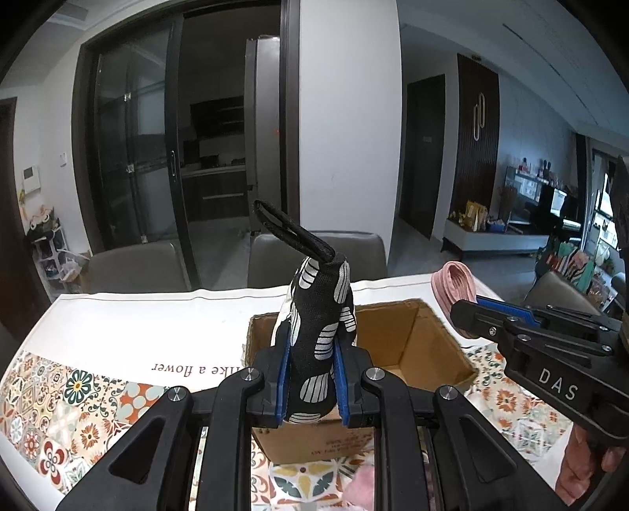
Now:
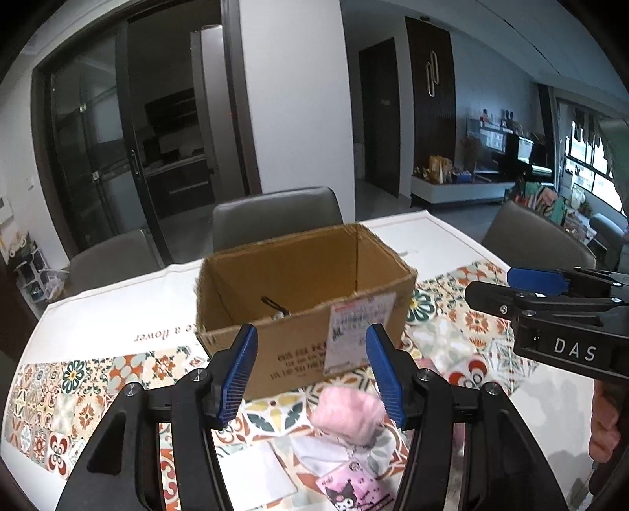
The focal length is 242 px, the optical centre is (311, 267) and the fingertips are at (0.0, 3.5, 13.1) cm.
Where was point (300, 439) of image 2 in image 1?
[326, 507]
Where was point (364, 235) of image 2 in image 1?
[426, 314]
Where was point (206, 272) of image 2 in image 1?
[253, 334]
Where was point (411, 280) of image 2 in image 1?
[471, 378]
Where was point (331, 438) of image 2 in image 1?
[356, 508]
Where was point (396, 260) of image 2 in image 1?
[460, 352]
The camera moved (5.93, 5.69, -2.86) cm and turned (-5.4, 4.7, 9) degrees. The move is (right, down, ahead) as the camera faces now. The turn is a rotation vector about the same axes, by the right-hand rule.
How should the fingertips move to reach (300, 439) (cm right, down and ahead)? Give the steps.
Same point in image 1: (326, 507)
Lens distortion: too large to triangulate
Depth ≈ 22.8 cm
Right of the camera ≈ -1.4 cm
Down from the camera ≈ 19.9 cm
From the fingertips = (right, down, depth) - fingertips = (-1.4, 19.9, 22.8) - (0.0, 3.5, 13.1) = (-1.4, 16.4, 9.7) cm
Is that point where the fingertips would close? no
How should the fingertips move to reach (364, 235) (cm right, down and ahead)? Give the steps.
Same point in image 1: (426, 314)
Lens distortion: too large to triangulate
Depth ≈ 33.6 cm
Right of the camera ≈ 7.5 cm
Down from the camera ≈ -4.6 cm
From the fingertips = (right, down, depth) - fingertips = (7.5, -4.6, 33.6) - (0.0, 3.5, 13.1) = (7.5, -8.1, 20.5) cm
Is that point where the fingertips would close? no
